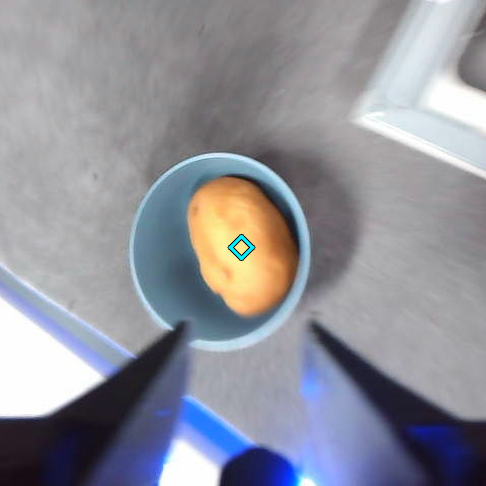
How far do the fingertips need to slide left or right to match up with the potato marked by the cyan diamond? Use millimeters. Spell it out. Left: six millimetres
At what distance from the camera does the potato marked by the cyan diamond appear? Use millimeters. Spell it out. Two hundred seventy-one millimetres
